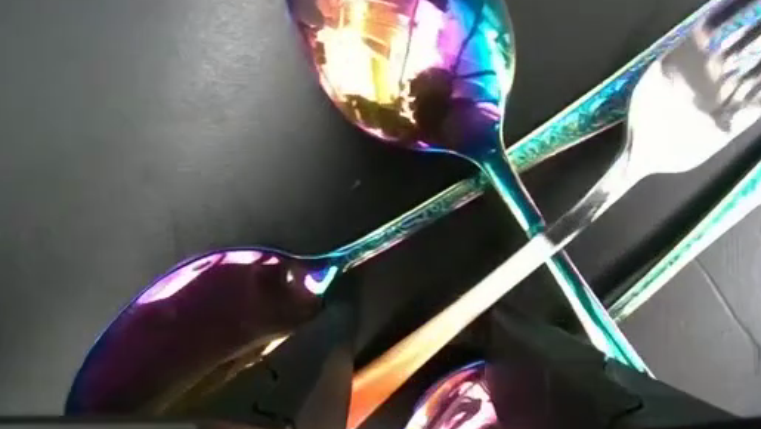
Lateral offset, tool tip to the fork at (721, 86)? 6.4 centimetres to the right
Guess how far the fork at (721, 86) is from the lens. 10.0 centimetres
